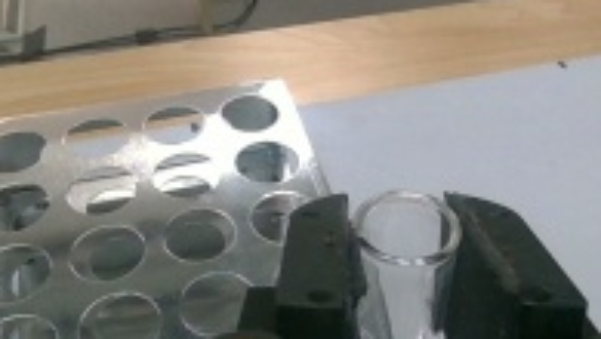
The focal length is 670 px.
> Estimate how far from the lens the metal test-tube rack at (x=94, y=275) is.
A. 39.9 centimetres
B. 25.9 centimetres
C. 16.8 centimetres
C
> Out of the point at (x=463, y=291) and the point at (x=503, y=127), which one is the farther away?
A. the point at (x=503, y=127)
B. the point at (x=463, y=291)
A
> Taking the point at (x=81, y=288) as the reference, how far behind it is the point at (x=389, y=171) in depth?
A. 13.8 centimetres
B. 22.9 centimetres
A
> Distance from camera to the point at (x=226, y=281): does it exceed 8 centimetres?
A. No
B. Yes
B
> how far away is the point at (x=152, y=1) from the camera in this shot
A. 85.6 centimetres
B. 176.1 centimetres
B
> How far is the point at (x=13, y=1) from where the picture was taken?
A. 46.1 centimetres
B. 89.9 centimetres
C. 175.5 centimetres
C
